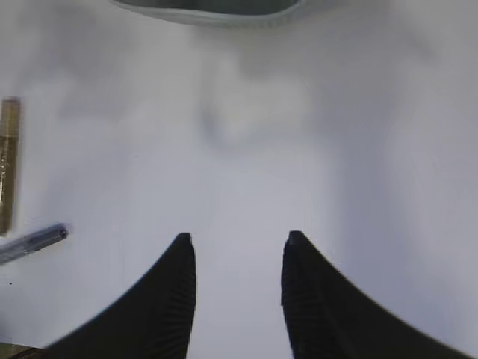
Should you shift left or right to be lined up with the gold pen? Left.
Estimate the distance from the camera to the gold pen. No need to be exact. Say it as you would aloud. Thirty-four centimetres.
